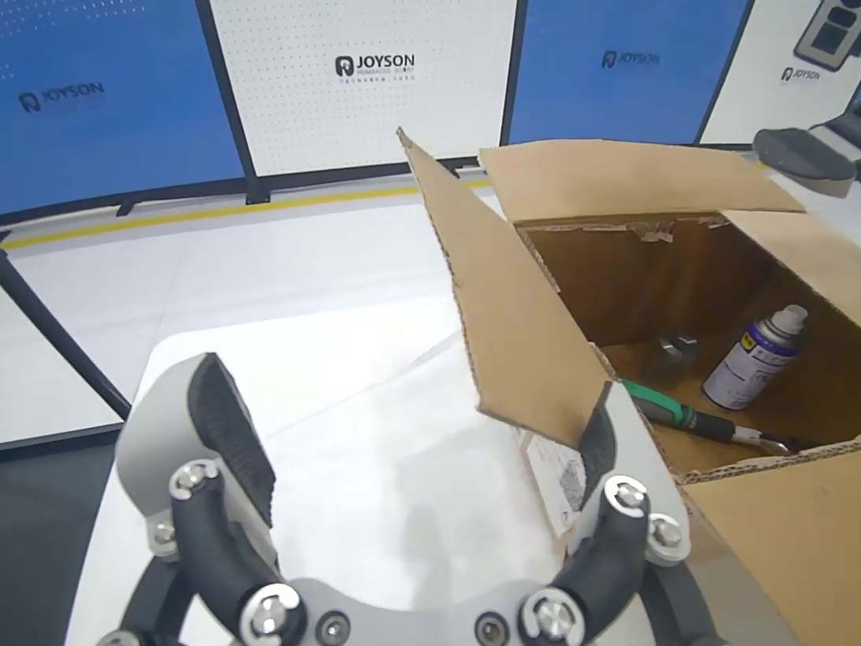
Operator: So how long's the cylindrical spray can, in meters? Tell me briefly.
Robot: The real-world length of the cylindrical spray can comes to approximately 0.113 metres.
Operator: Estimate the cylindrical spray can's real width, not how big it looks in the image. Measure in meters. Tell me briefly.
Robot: Measured across, the cylindrical spray can comes to 0.044 metres.
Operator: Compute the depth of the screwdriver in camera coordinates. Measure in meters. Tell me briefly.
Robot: Measured from the camera, the screwdriver is 0.343 metres away.
